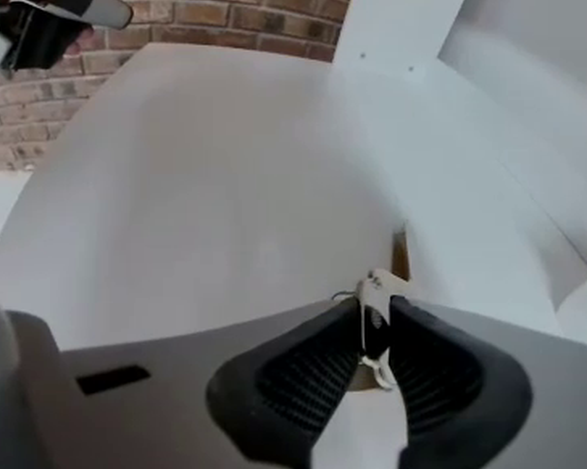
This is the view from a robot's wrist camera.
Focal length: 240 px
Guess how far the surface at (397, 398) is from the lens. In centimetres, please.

12.0 cm.

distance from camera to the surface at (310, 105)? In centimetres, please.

29.2 cm.

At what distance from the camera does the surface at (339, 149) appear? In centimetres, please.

24.4 cm.

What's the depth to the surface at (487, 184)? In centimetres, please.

24.2 cm.

